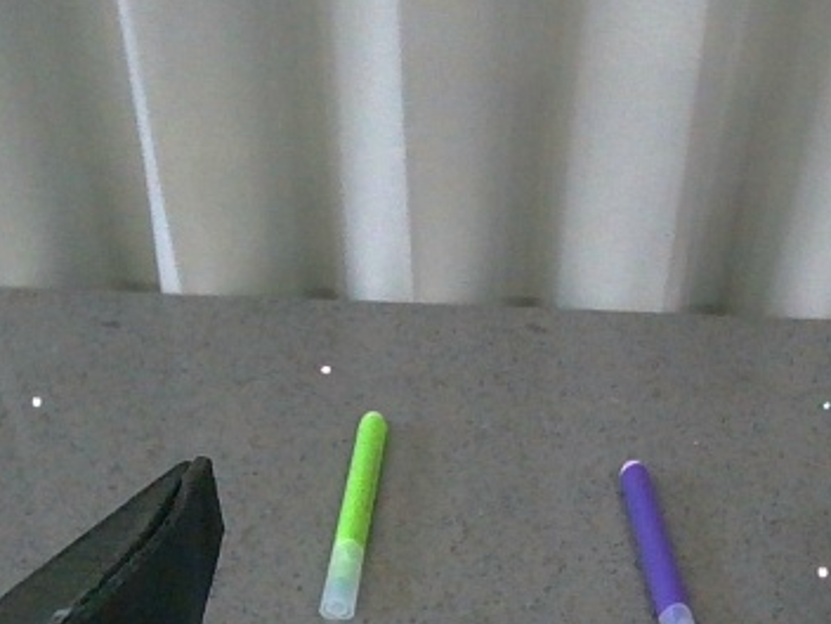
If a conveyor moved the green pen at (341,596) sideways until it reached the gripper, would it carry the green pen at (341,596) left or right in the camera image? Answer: right
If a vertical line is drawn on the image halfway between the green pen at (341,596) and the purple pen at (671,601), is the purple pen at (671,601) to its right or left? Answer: right
